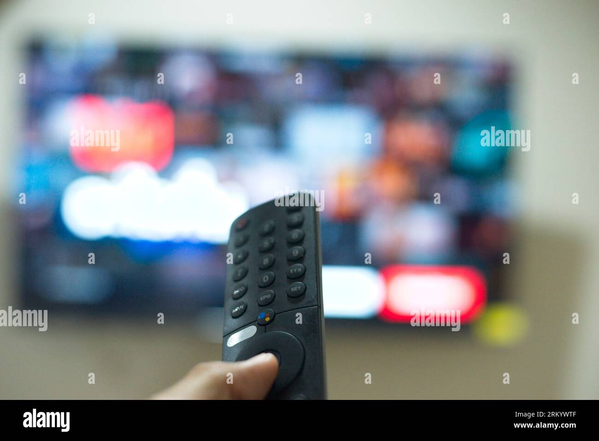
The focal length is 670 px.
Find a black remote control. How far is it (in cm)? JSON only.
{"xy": [278, 295], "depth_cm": 29.7}
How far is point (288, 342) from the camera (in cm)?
28.1
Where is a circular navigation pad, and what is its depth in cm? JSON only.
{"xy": [284, 352], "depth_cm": 27.8}
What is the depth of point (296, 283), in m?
0.296
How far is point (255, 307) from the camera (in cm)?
30.0
